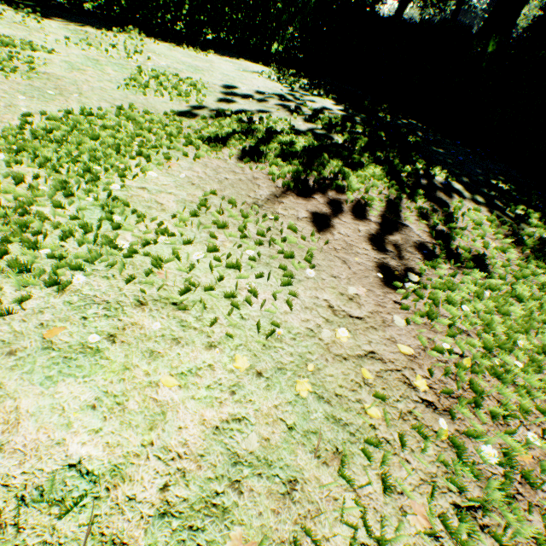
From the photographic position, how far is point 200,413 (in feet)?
4.82

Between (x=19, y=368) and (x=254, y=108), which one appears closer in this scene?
(x=19, y=368)

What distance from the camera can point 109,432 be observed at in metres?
1.32

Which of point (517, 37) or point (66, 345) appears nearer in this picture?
point (66, 345)

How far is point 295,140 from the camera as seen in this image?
4.57 meters

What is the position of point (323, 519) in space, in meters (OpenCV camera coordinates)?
(0.24, 1.15, 1.27)

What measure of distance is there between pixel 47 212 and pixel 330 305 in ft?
8.22

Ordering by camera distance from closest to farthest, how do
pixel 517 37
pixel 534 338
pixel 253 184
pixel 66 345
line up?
pixel 66 345 < pixel 534 338 < pixel 253 184 < pixel 517 37

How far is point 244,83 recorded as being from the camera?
6.86m

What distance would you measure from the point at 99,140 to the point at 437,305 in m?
4.29

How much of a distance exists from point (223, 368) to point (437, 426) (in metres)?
1.35

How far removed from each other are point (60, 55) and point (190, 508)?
7.88m

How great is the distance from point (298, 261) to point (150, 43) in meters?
8.94

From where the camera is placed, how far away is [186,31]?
10391 mm

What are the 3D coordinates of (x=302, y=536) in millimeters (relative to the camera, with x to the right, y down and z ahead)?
(131, 1171, 1215)

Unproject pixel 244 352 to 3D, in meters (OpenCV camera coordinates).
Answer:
(-0.19, 0.52, 1.78)

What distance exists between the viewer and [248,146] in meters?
4.19

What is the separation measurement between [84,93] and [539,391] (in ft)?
22.3

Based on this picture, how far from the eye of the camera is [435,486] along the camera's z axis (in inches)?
54.3

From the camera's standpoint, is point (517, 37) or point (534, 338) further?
point (517, 37)

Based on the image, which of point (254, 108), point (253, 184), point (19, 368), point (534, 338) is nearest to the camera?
point (19, 368)

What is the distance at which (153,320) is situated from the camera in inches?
70.8

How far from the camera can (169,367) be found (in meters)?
1.61
